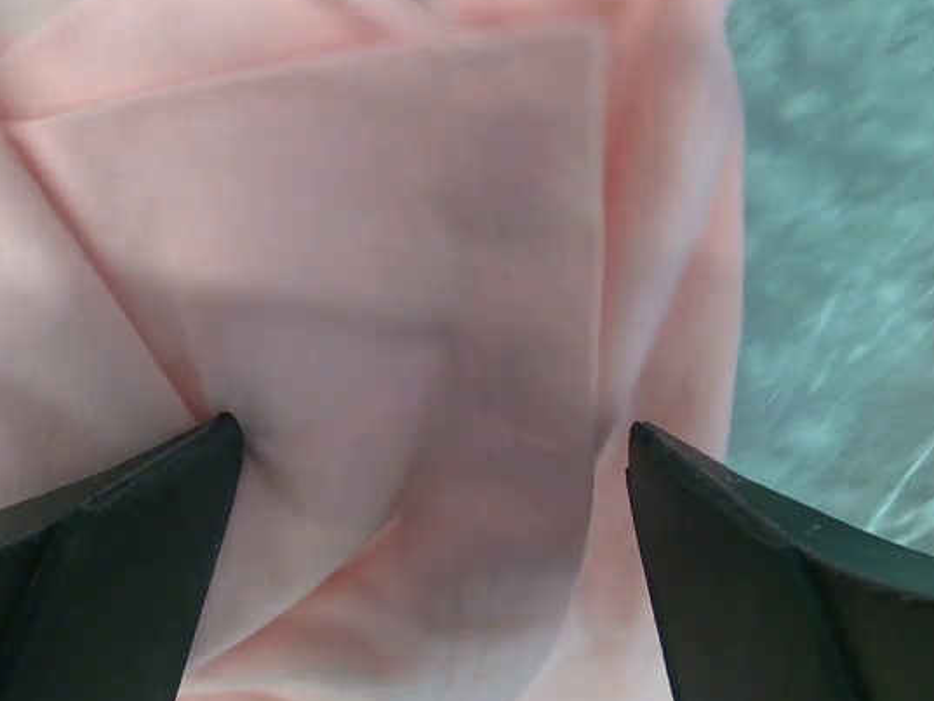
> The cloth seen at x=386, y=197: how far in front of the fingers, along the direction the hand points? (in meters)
0.033
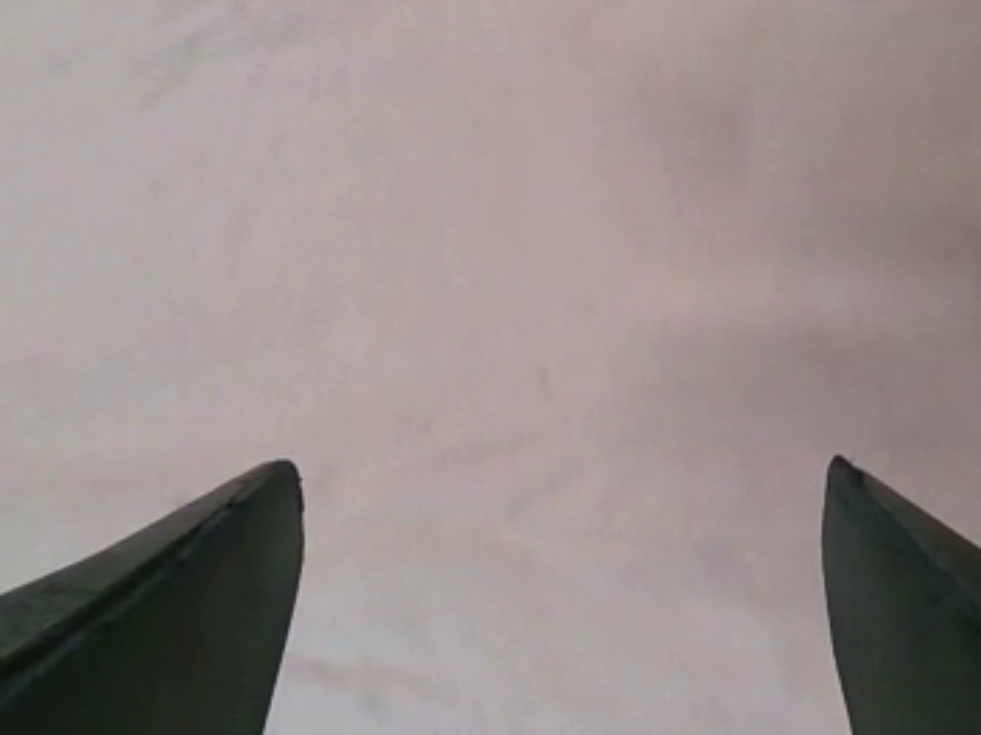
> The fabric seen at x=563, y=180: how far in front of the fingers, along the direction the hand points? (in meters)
0.095
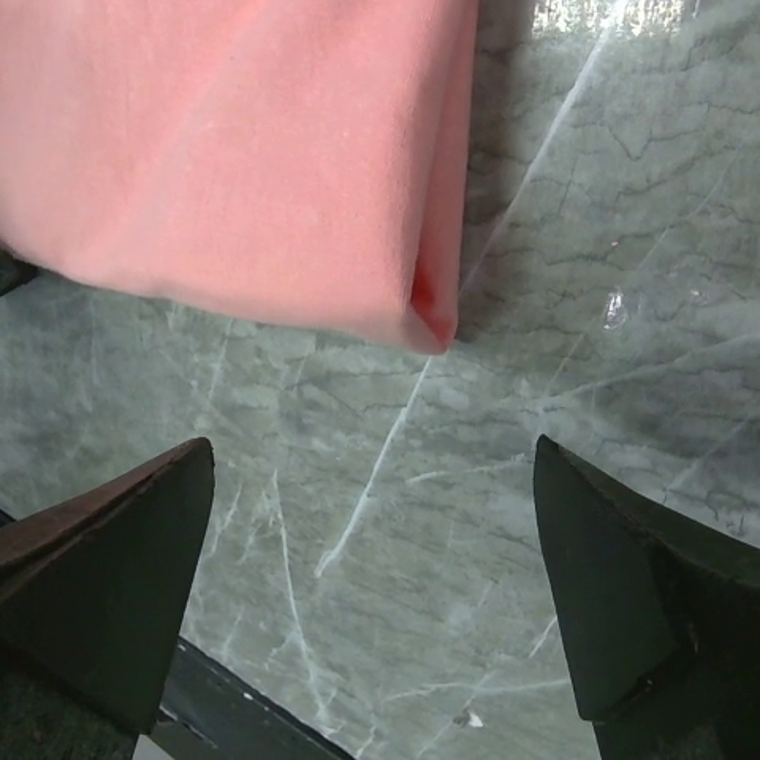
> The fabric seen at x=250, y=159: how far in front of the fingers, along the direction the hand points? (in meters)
0.065
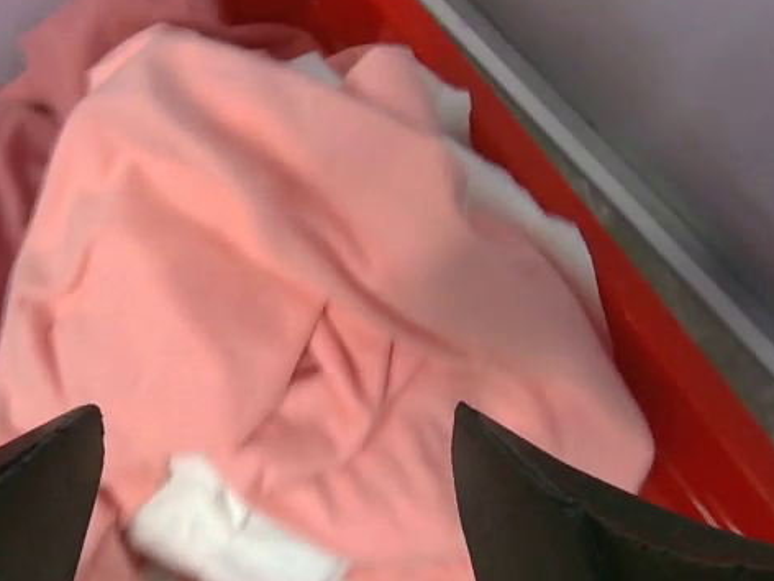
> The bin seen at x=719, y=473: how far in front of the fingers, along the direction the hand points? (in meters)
0.034
